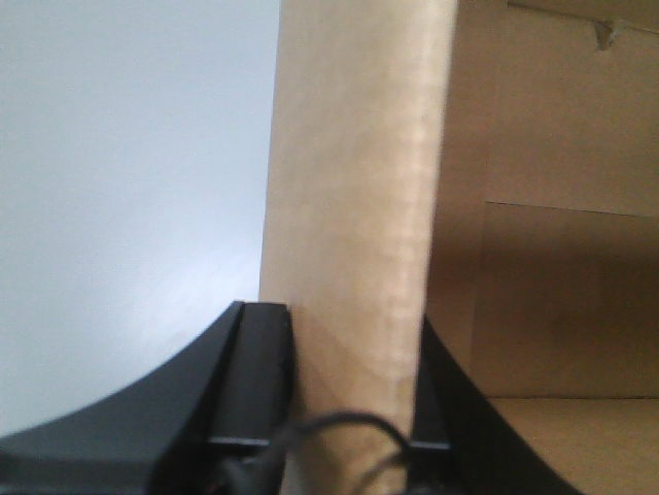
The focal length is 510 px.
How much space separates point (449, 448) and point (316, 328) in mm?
32

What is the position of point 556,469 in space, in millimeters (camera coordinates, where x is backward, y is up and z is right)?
(-262, -125, 122)

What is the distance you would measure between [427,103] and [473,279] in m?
0.293

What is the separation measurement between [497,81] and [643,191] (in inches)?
5.41

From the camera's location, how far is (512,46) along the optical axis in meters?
0.340

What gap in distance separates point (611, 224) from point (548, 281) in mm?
63

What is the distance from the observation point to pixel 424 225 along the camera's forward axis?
65 millimetres

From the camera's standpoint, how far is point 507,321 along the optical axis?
1.133ft

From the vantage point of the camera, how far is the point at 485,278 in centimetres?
34.1

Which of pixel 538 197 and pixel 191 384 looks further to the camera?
pixel 538 197

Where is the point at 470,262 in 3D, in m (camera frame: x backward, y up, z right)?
(-0.338, -0.025, 0.100)

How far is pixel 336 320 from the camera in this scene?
0.271 ft

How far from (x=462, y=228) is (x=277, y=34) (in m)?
0.278

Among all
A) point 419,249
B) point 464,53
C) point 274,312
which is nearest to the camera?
point 419,249

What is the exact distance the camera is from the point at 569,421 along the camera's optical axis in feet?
1.066

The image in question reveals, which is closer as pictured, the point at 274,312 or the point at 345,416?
the point at 345,416

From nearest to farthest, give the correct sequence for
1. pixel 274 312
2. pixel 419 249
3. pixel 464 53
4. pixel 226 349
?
pixel 419 249 < pixel 226 349 < pixel 274 312 < pixel 464 53

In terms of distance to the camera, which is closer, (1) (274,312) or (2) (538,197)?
(1) (274,312)

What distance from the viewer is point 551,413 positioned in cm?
33.4

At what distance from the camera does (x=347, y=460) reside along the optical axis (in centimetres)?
7.5

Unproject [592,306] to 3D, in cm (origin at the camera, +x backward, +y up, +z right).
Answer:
(-36.1, -5.8, 19.3)

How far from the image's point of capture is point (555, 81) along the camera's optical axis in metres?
0.347
